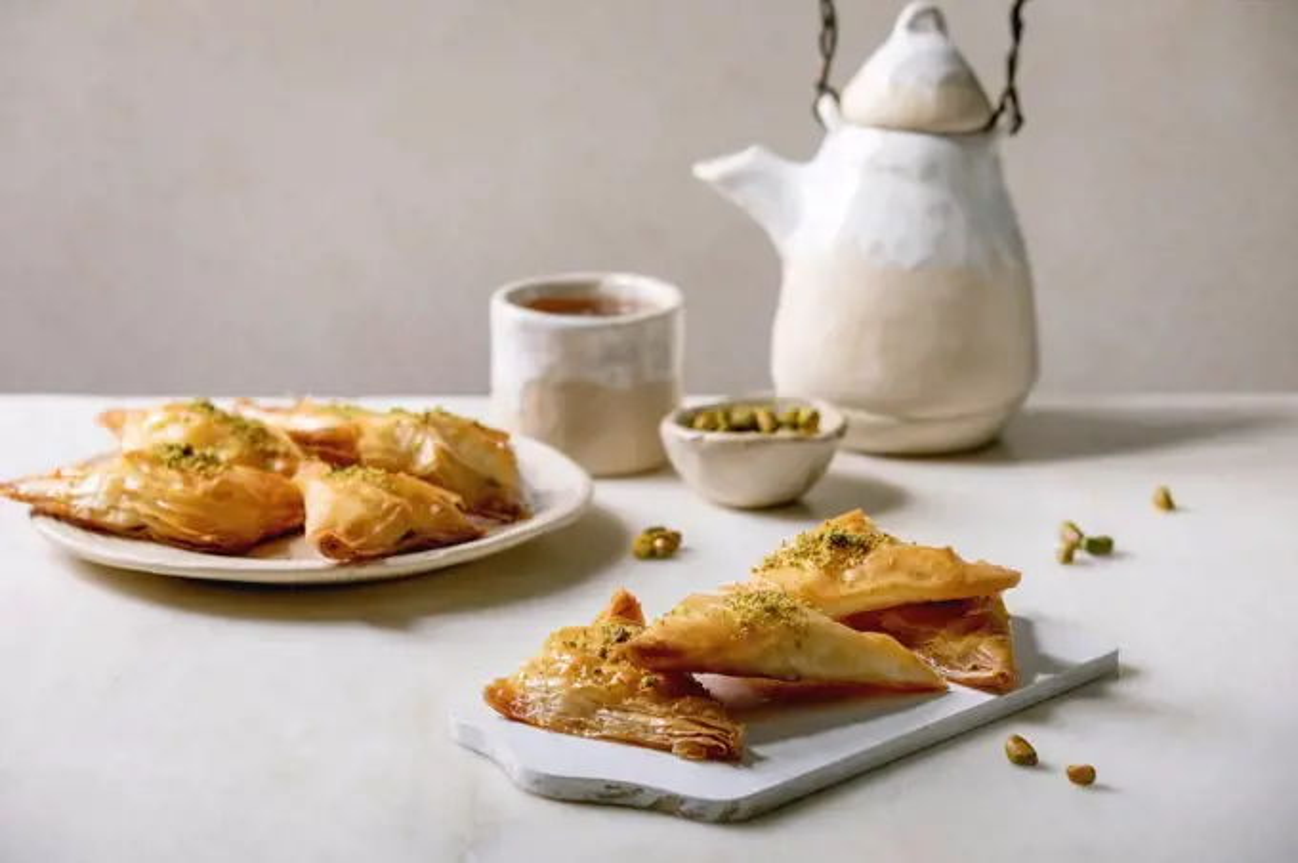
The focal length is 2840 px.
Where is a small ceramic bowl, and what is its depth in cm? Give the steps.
Position in the image: (751, 455)
Opposite edges: (669, 457), (833, 453)
Size in pixels = √((833 - 669)² + (457 - 453)²) = 164 px
True size ≈ 7.2 cm
Depth = focal length · true size / size in pixels = 2840 · 7.2 / 164 = 124.7 cm
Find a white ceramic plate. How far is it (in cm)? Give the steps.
Position in the image: (308, 566)
Opposite edges: (48, 539), (586, 505)
Size in pixels = √((586 - 48)² + (539 - 505)²) = 539 px
True size ≈ 21.7 cm
Depth = focal length · true size / size in pixels = 2840 · 21.7 / 539 = 114.3 cm
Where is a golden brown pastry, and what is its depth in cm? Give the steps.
Position in the image: (774, 644)
Opposite edges: (636, 636), (942, 682)
Size in pixels = √((942 - 636)² + (682 - 636)²) = 309 px
True size ≈ 10.9 cm
Depth = focal length · true size / size in pixels = 2840 · 10.9 / 309 = 100.2 cm
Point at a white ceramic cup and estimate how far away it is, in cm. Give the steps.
Position in the image: (588, 367)
Opposite edges: (504, 287), (665, 455)
Size in pixels = √((665 - 504)² + (455 - 287)²) = 233 px
True size ≈ 10.7 cm
Depth = focal length · true size / size in pixels = 2840 · 10.7 / 233 = 130.4 cm
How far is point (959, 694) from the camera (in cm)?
102.0
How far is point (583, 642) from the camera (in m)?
1.015
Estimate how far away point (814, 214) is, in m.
1.342
